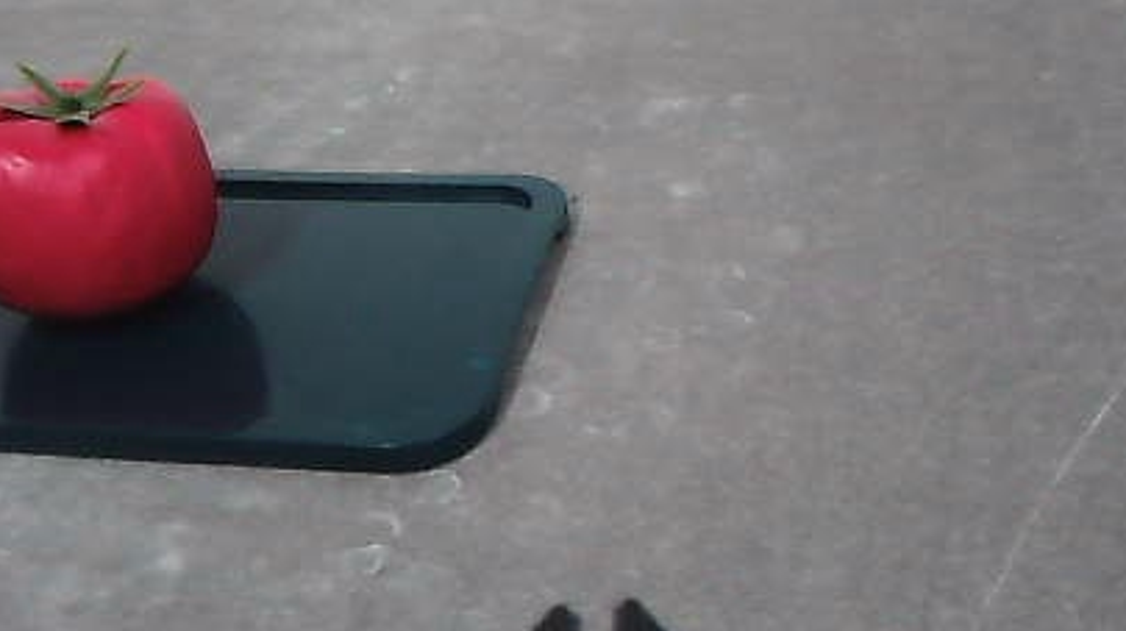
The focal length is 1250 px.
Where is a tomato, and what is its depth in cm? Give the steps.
Pixel: (76, 207)
Opposite edges: (58, 85), (90, 316)
Apparent span = sqrt((90 - 58)**2 + (316 - 85)**2) = 233 px
Actual span ~ 7.1 cm
Distance from the camera = focal length * actual span / apparent span = 1250 * 7.1 / 233 = 38.1 cm
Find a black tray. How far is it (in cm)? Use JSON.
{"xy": [348, 332], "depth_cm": 38.1}
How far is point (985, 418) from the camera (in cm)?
33.6
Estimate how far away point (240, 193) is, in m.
0.470
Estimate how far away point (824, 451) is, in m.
0.328
